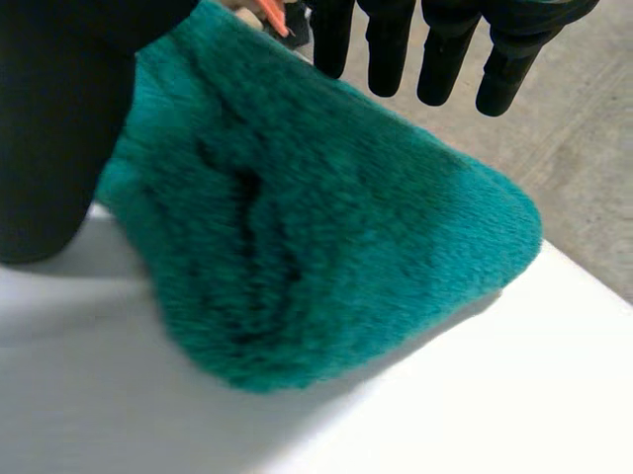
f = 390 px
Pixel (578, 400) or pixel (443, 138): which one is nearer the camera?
pixel (578, 400)
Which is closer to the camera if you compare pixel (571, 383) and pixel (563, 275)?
pixel (571, 383)
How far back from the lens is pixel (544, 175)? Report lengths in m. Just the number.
0.589
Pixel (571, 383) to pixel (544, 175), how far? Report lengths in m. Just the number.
0.486
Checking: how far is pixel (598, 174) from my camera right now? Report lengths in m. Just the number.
0.547
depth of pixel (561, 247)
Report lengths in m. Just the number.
0.577
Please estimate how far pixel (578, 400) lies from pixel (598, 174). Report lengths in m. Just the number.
0.490
